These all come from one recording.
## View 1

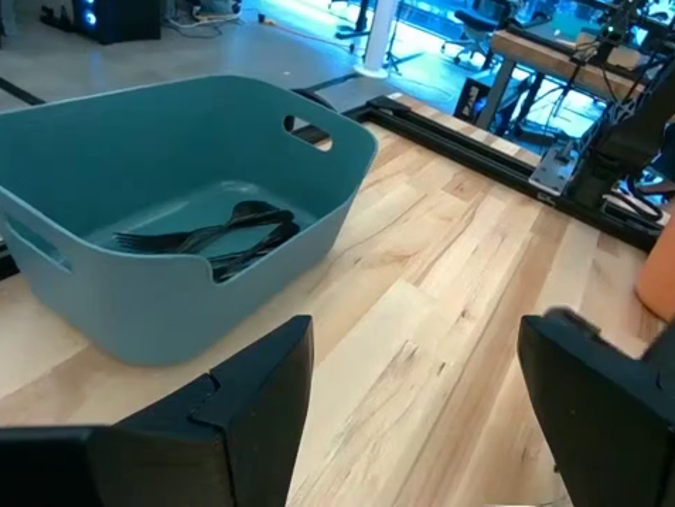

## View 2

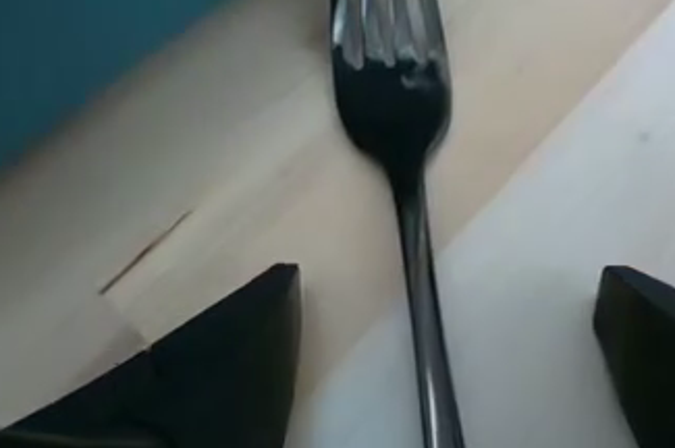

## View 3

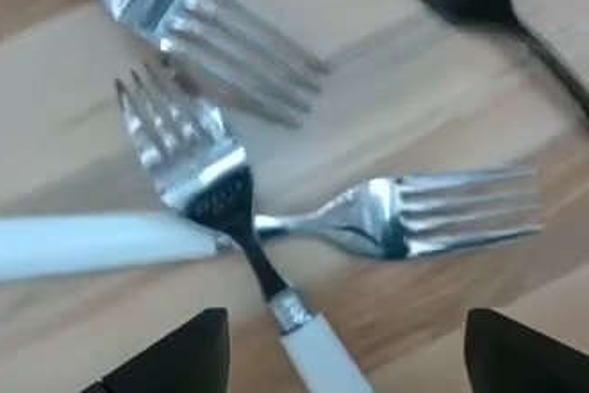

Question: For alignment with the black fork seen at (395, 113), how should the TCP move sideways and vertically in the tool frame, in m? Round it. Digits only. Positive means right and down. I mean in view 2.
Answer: (-0.01, -0.03)

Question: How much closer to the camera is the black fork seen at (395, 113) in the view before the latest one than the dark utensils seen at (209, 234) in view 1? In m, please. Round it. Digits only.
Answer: 0.33

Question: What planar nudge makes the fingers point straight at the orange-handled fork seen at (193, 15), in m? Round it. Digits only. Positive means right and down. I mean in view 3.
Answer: (-0.04, -0.06)

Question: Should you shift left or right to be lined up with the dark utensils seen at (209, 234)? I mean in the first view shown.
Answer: left

